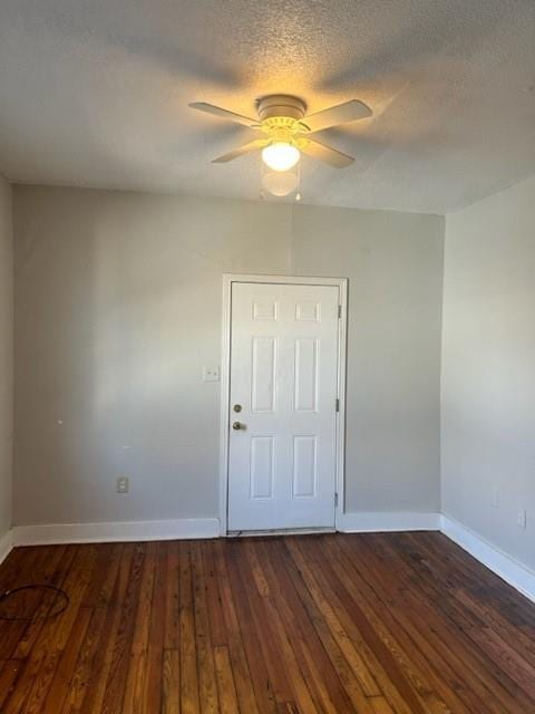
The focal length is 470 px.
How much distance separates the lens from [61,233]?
3.33 m

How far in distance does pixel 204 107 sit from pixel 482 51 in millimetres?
1033

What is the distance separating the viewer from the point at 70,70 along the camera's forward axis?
1.86 meters

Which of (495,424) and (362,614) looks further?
(495,424)

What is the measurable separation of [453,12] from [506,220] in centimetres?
191

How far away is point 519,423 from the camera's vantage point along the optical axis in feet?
9.74

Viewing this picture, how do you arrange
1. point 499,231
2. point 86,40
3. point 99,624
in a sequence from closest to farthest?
1. point 86,40
2. point 99,624
3. point 499,231

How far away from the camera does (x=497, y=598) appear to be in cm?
279

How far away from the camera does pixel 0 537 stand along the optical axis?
312 centimetres

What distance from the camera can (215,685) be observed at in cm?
202

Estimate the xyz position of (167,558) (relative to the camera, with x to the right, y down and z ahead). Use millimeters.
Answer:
(-686, 1383, 3197)

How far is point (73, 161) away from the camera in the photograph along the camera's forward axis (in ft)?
9.20

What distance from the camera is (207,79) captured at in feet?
6.17

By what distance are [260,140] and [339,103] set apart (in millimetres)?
381

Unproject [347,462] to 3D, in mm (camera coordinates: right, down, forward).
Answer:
(635, 839, 3705)

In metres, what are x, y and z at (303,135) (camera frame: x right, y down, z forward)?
(0.16, -0.99, 2.08)

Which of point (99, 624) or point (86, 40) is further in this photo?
point (99, 624)

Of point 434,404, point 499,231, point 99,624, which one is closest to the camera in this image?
point 99,624

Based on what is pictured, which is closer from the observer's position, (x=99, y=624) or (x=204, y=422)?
(x=99, y=624)

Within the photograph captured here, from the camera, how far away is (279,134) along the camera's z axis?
206cm

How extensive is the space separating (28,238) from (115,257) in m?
0.60

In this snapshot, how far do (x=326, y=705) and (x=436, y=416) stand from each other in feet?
7.87

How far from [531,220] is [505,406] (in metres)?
1.20
